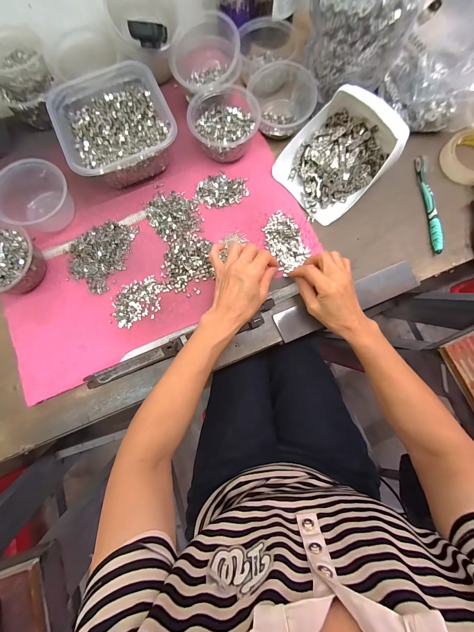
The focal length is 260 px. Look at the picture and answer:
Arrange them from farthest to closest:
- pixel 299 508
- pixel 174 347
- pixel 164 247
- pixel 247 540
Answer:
pixel 164 247
pixel 174 347
pixel 299 508
pixel 247 540

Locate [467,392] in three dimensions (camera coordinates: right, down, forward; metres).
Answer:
(0.396, 0.131, 0.439)

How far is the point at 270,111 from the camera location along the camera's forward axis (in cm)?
48.3

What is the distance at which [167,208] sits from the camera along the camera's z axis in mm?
440

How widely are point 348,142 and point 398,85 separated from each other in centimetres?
15.3

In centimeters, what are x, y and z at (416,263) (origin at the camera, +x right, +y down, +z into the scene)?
(30.7, -9.0, 43.6)

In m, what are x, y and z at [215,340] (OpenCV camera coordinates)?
(-0.029, 0.033, 0.339)

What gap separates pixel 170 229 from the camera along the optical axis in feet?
1.427

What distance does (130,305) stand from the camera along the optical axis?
1.351 ft

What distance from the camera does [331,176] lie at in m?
0.436

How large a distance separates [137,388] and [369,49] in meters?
0.609

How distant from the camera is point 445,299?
72.4cm

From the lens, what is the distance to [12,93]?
1.375 feet

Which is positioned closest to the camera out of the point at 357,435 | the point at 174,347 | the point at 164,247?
the point at 174,347

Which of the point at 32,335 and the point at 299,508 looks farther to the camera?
the point at 32,335

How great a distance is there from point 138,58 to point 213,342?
0.514m

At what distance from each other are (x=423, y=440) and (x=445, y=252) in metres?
0.313

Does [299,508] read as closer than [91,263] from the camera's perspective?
Yes

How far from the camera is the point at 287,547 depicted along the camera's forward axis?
244 millimetres

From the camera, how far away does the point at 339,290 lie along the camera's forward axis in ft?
1.149

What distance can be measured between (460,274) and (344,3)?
46.21 inches

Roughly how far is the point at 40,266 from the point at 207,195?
0.967 feet
